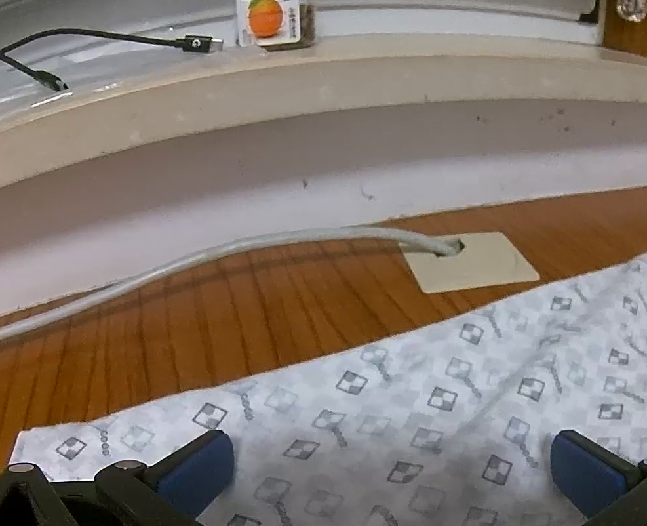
is point (103, 95) further away than 17 inches from cam
(Y/N) Answer: N
Which of point (464, 176) and point (103, 265) is at the greater distance from the camera? Answer: Point (464, 176)
What's the straight distance from point (103, 95) over to point (354, 155)? Answer: 5.9 inches
Please determine how far apart point (180, 456) and point (195, 309) are. Answer: 5.5 inches
Point (195, 309) vs point (354, 155): is the first one nearer the camera? (Y/N) Answer: Y
What depth would a depth sensor at the camera report for point (180, 456)? Answer: 4.3 inches
